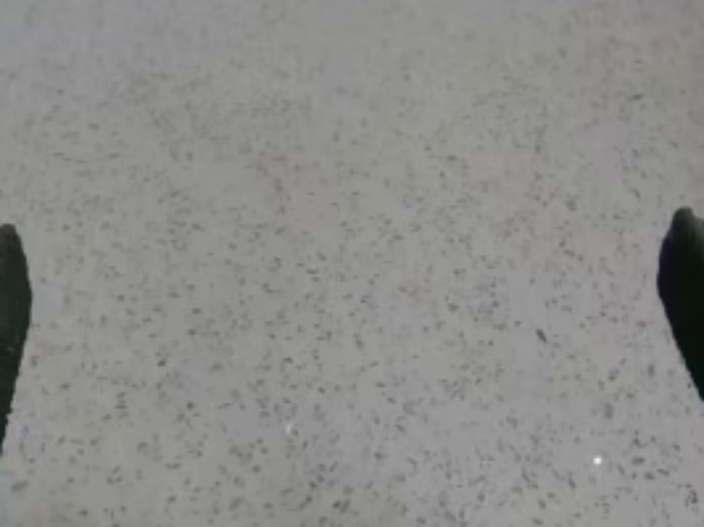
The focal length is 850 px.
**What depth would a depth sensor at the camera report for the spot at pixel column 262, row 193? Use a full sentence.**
Looking through the camera, the spot at pixel column 262, row 193 is about 16.0 inches away.

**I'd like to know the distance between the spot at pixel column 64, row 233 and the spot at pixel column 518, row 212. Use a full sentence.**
The Euclidean distance from the spot at pixel column 64, row 233 to the spot at pixel column 518, row 212 measures 8.4 inches.

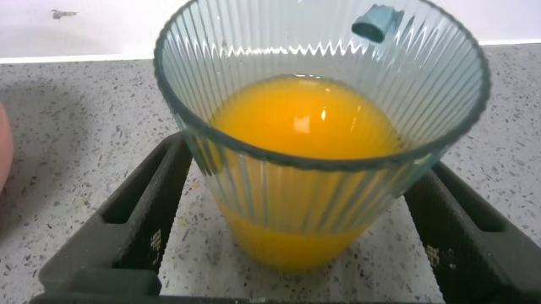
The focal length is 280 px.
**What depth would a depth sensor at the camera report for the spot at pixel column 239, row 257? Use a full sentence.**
Looking through the camera, the spot at pixel column 239, row 257 is about 5.6 inches away.

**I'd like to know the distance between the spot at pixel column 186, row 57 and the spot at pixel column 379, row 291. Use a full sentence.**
The Euclidean distance from the spot at pixel column 186, row 57 to the spot at pixel column 379, row 291 measures 5.3 inches.

